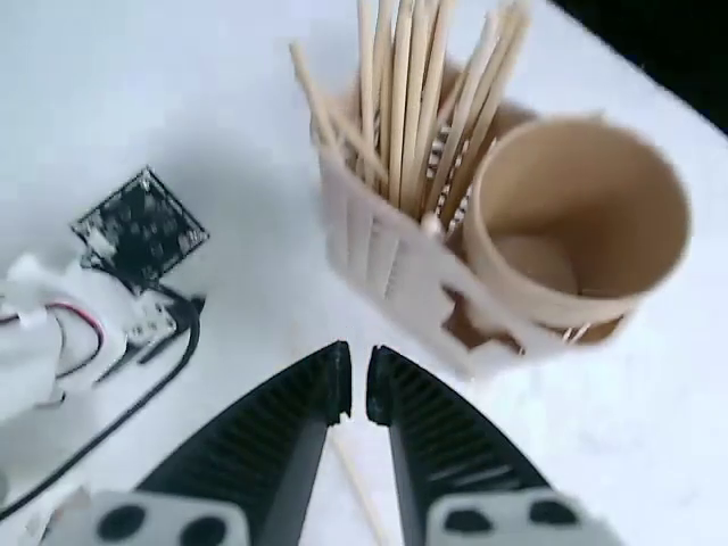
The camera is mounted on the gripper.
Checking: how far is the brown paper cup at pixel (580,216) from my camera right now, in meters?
0.238 m
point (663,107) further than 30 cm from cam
Yes
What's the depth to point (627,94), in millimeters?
427 mm
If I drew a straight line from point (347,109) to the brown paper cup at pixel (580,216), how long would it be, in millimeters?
117 mm
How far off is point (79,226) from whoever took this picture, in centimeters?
20.1 cm
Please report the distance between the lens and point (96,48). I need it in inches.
16.4 in
